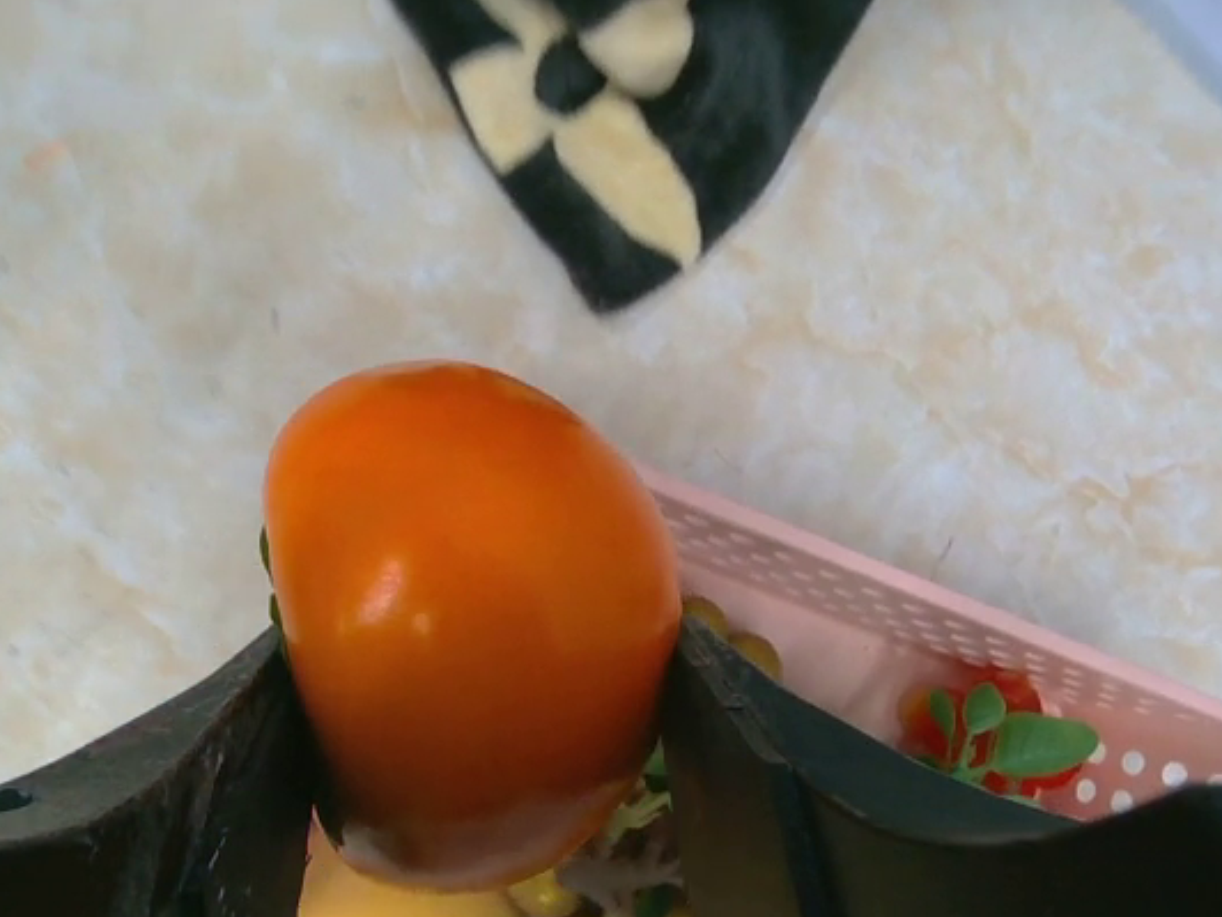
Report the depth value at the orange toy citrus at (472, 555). 0.109 m
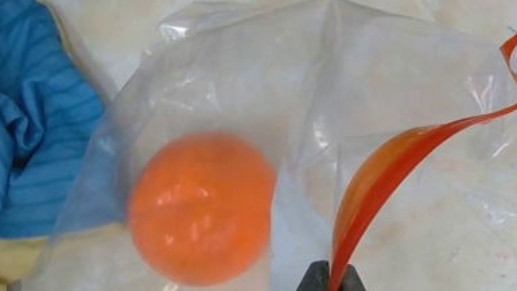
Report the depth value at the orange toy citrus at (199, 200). 0.282 m
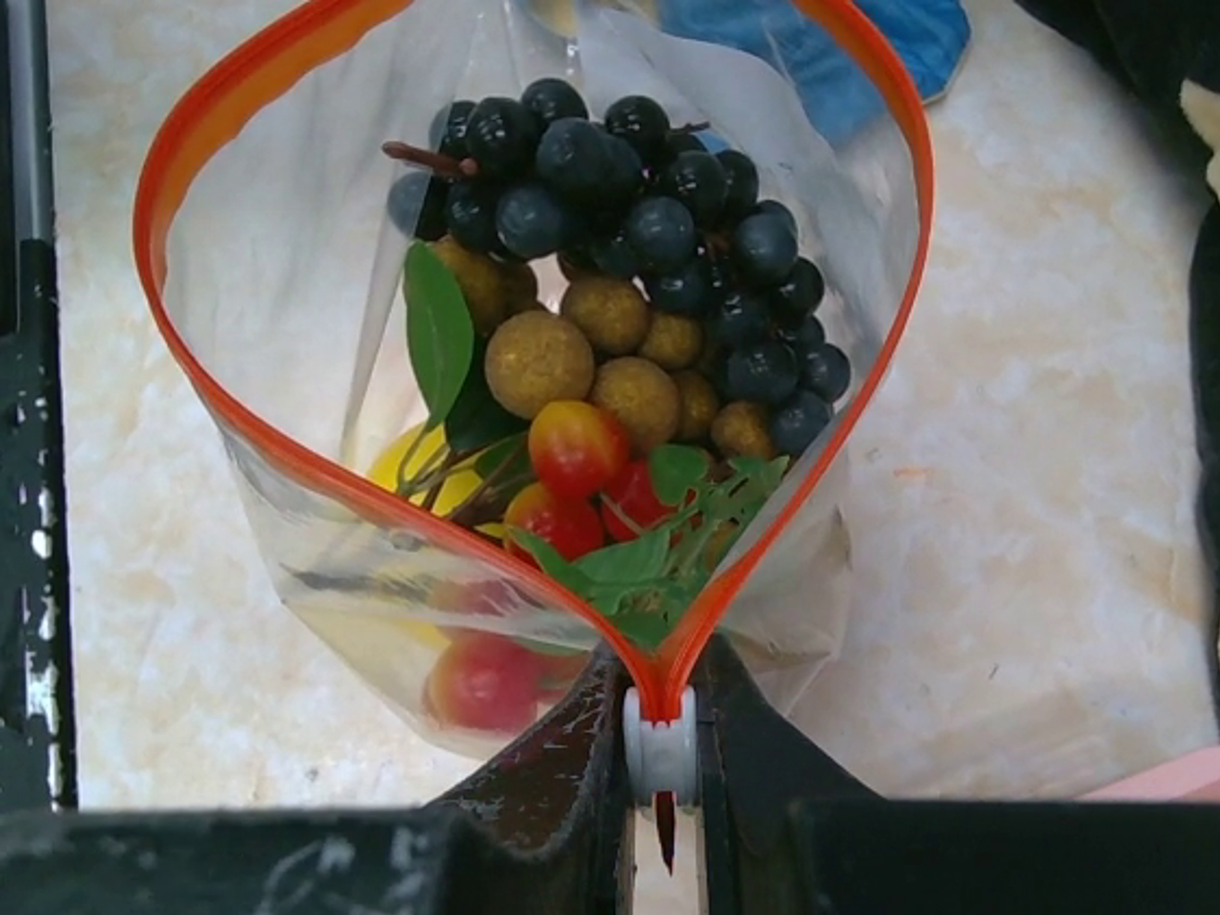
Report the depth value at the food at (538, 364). 0.209 m
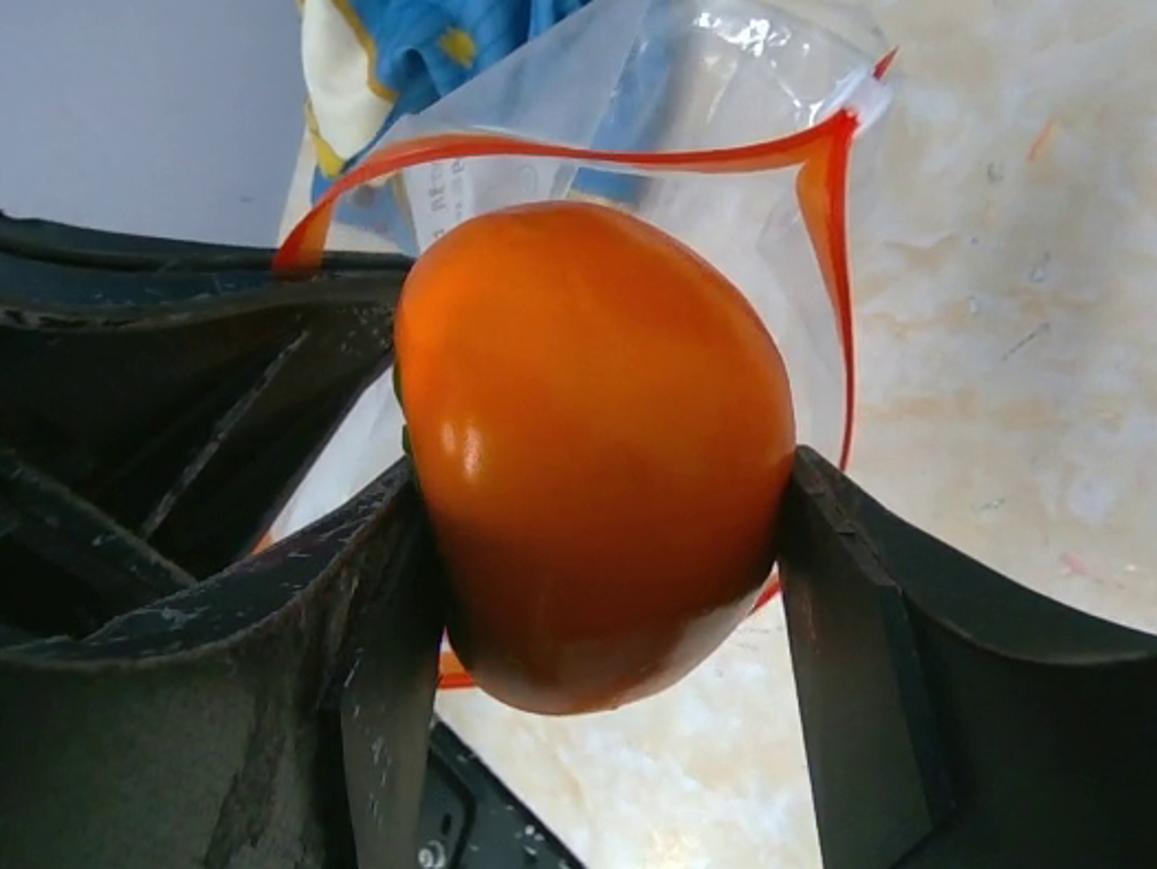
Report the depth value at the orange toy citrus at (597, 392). 0.110 m
